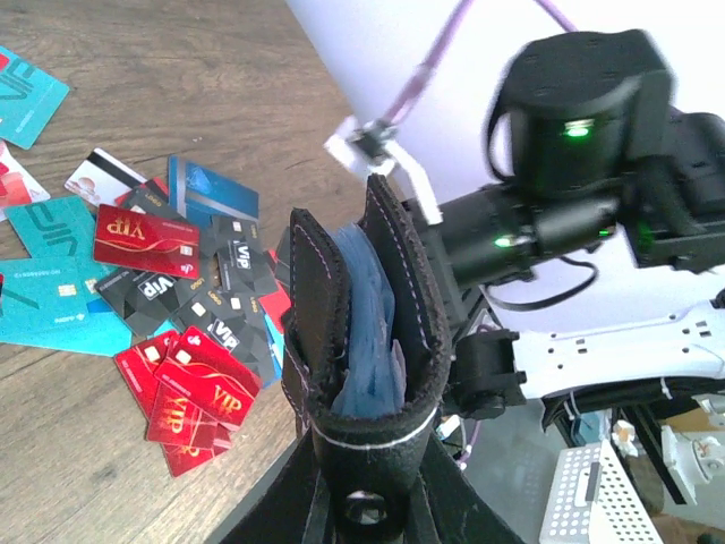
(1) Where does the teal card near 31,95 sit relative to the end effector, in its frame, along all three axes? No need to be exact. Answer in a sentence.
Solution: Travel 28 cm left, 5 cm up and 32 cm forward.
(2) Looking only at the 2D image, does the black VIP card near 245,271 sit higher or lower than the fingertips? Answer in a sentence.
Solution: In the 2D image, the black VIP card near 245,271 appears higher than the fingertips.
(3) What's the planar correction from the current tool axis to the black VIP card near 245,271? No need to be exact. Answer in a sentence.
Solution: The in-plane displacement from the gripper axis to the black VIP card near 245,271 amounts to 13 cm left and 11 cm down.
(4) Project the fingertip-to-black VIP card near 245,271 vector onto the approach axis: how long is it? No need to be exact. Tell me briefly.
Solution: Looks like 34 cm.
